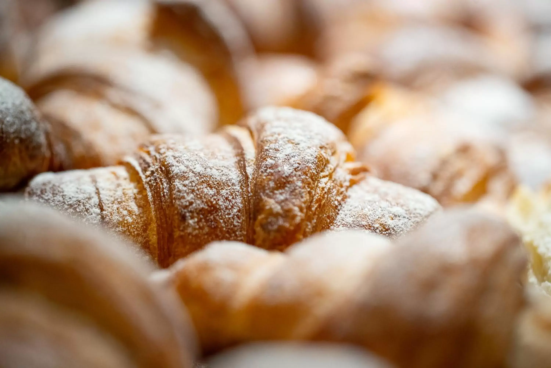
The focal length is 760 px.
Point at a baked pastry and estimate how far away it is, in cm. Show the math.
Pixel: (237, 187)
Opposite edges: (25, 193), (428, 197)
Span in pixels = √((428 - 25)² + (197 - 193)²) = 403 px
True span ≈ 13.0 cm
Depth = focal length × true span / span in pixels = 760 × 13.0 / 403 = 24.5 cm
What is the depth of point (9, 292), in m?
0.175
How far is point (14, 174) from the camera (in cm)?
25.1
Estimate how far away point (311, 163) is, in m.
0.243
